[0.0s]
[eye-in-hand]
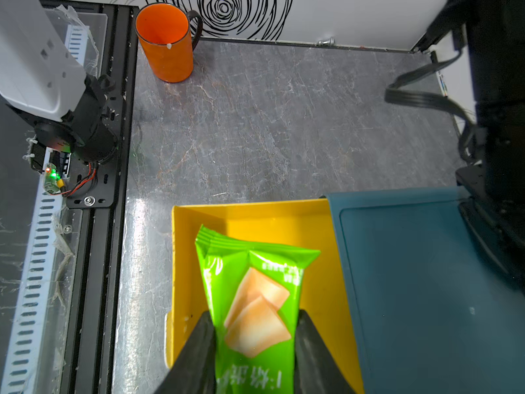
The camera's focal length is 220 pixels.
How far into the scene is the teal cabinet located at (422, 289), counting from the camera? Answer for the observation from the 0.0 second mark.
about 17.2 cm
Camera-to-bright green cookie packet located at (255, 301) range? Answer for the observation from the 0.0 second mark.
about 7.9 cm
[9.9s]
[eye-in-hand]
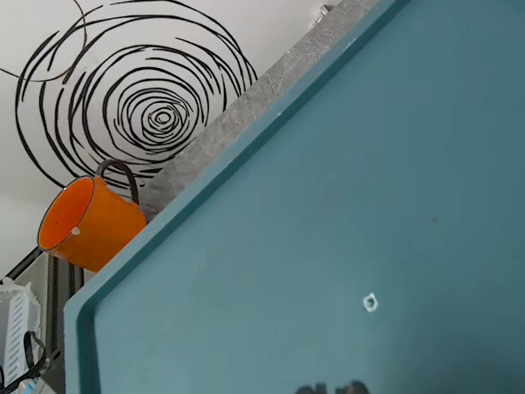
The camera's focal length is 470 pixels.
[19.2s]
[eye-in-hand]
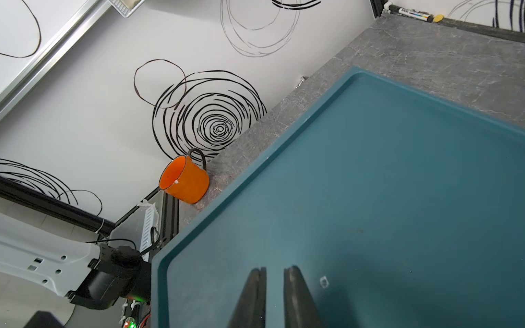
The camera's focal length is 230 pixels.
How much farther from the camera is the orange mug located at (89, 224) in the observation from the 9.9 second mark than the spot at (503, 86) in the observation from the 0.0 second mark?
43.5 cm
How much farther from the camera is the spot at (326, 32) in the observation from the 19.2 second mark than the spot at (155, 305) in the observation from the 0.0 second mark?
26.0 cm
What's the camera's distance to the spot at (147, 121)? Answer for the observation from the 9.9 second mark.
about 69.3 cm
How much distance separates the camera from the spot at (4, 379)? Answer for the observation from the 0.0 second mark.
about 27.5 cm
